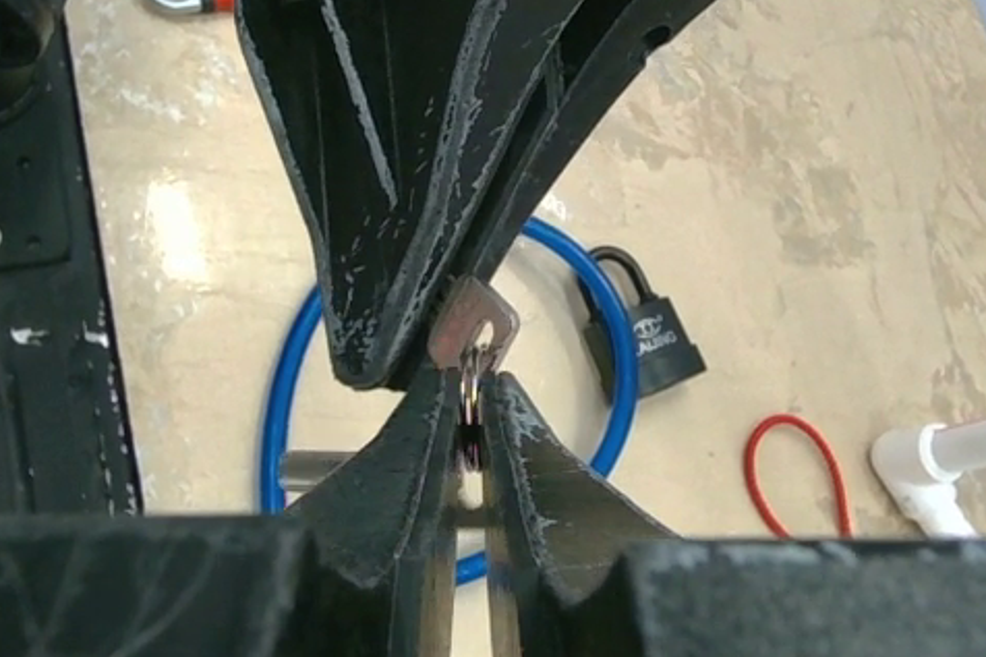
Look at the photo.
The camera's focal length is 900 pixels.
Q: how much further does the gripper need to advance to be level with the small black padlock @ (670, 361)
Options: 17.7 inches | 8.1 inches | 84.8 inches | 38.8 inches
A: 8.1 inches
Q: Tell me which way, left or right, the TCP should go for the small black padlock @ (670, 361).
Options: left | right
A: right
